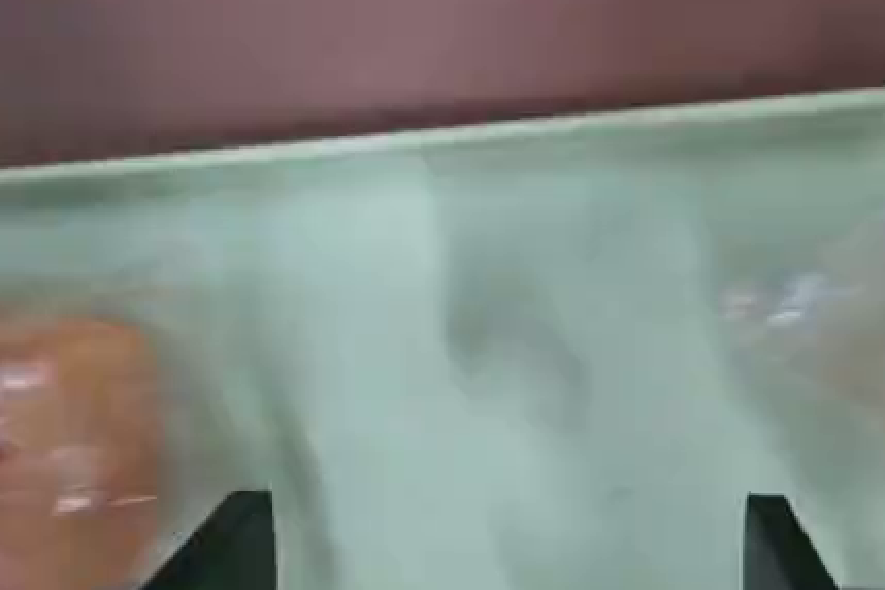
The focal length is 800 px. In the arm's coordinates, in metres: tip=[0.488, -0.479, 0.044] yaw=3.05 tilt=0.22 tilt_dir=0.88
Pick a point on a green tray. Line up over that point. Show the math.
Green tray: at (454, 337)
Where the gripper would land: (548, 396)
Offset right in the picture: about -0.023 m
Offset up in the picture: about 0.014 m
Picture right, in the arm's axes = (cos(yaw), sin(yaw)) = (cos(3.05), sin(3.05)) = (-0.996, 0.091)
Picture up, in the arm's axes = (-sin(yaw), cos(yaw)) = (-0.091, -0.996)
Move = offset right * picture right + offset up * picture up = -0.023 * (-0.996, 0.091) + 0.014 * (-0.091, -0.996) = (0.022, -0.016) m
New position = tip + move = (0.488, -0.479) + (0.022, -0.016) = (0.510, -0.495) m
Distance to move = sqrt(0.022^2 + (-0.016)^2) = 0.027 m
Lined up already (within 0.02 m)? 0.027 >= 0.02, so no
